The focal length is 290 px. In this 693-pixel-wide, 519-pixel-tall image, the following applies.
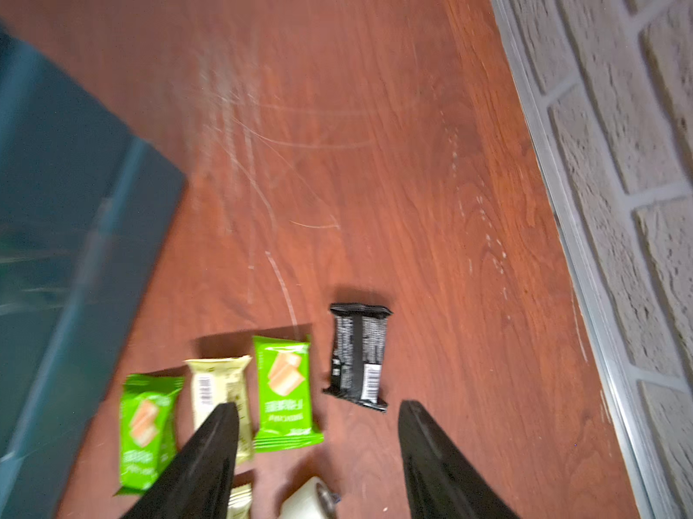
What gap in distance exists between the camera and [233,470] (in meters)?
0.07

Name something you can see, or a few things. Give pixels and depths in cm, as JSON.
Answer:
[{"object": "outermost packet", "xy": [361, 355], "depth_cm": 23.1}]

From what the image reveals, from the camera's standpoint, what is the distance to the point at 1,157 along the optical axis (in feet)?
0.35

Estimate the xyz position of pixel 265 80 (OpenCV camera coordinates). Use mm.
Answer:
(-79, -161, 274)

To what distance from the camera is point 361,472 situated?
0.790 ft

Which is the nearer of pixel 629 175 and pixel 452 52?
pixel 629 175

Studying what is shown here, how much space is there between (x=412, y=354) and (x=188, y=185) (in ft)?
0.80

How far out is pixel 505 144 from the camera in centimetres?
28.8

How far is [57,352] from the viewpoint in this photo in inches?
6.35

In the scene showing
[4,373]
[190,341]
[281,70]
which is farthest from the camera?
[281,70]

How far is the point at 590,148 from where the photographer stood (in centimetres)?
28.1

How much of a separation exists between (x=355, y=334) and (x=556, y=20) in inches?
13.51

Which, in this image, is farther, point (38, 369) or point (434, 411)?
point (434, 411)

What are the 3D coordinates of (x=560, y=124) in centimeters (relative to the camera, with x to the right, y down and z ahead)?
(21.0, -12.5, 30.5)

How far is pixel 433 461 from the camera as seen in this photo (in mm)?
67

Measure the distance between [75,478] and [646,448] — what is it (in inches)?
19.13

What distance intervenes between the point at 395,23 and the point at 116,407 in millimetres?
419

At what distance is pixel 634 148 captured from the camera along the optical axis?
0.836ft
